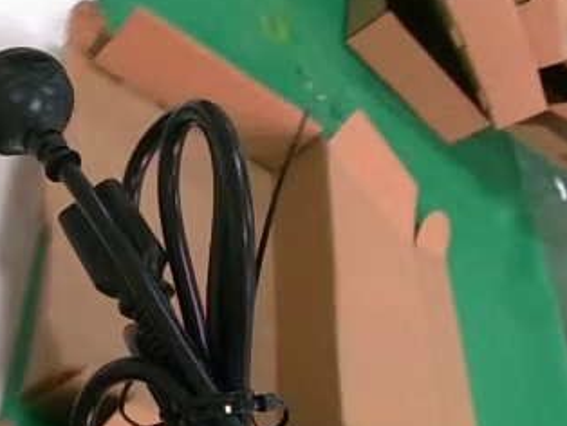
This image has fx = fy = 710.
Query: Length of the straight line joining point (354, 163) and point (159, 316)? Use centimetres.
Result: Approximately 43.9cm
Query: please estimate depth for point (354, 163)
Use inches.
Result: Approximately 22.7in
